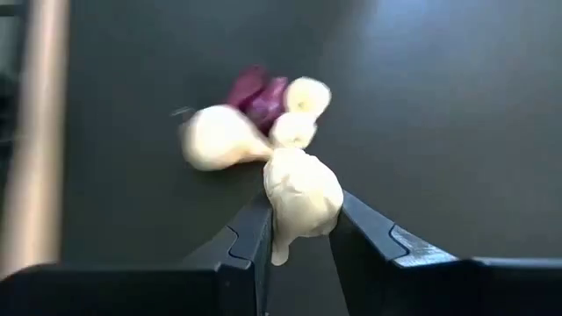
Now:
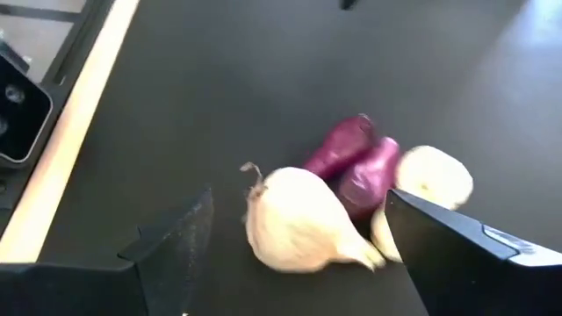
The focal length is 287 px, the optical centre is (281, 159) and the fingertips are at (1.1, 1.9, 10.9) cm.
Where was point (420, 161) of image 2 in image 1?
[298, 87]
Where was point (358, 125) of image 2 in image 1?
[255, 71]
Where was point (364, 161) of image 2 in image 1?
[263, 93]
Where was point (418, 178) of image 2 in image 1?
[298, 99]
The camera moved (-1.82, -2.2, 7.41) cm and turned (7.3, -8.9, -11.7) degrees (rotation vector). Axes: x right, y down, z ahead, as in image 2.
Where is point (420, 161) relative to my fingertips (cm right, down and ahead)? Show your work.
Same point in image 1: (298, 87)
Lens distortion: small
Corrected for the turn = (298, 87) rotated by (-7.3, 8.9, 11.7) degrees = (353, 133)
Disparity in x = 353 − 420 = -67 px
Pixels from centre = 353 − 281 = 72 px
Depth = (focal length × move right − pixels from centre × move ahead) ÷ disparity = (287 × (-1.82) − 72 × 7.41) ÷ (-67) = (-522.34 − 533.52) ÷ (-67) = -1055.86 ÷ (-67) = 15.8 cm
Right of the camera = (x − centre x) × depth ÷ focal length = (420 − 281) × 15.8 ÷ 287 = 7.7 cm
Down from the camera = (y − centre y) × depth ÷ focal length = (161 − 159) × 15.8 ÷ 287 = 0.1 cm
Offset = (right, down, depth) − fingertips = (7.7, 0.1, 15.8) − (1.1, 1.9, 10.9) = (6.6, -1.8, 4.9) cm
Between the fingers? no
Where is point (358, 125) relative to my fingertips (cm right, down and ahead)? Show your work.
Same point in image 1: (255, 71)
Lens distortion: small
Corrected for the turn = (255, 71) rotated by (-7.3, 8.9, 11.7) degrees = (314, 111)
Disparity in x = 314 − 358 = -44 px
Pixels from centre = 314 − 281 = 33 px
Depth = (focal length × move right − pixels from centre × move ahead) ÷ disparity = (287 × (-1.82) − 33 × 7.41) ÷ (-44) = (-522.34 − 244.53) ÷ (-44) = -766.87 ÷ (-44) = 17.4 cm
Right of the camera = (x − centre x) × depth ÷ focal length = (358 − 281) × 17.4 ÷ 287 = 4.7 cm
Down from the camera = (y − centre y) × depth ÷ focal length = (125 − 159) × 17.4 ÷ 287 = -2.1 cm
Offset = (right, down, depth) − fingertips = (4.7, -2.1, 17.4) − (1.1, 1.9, 10.9) = (3.6, -4.0, 6.5) cm
Between the fingers? no
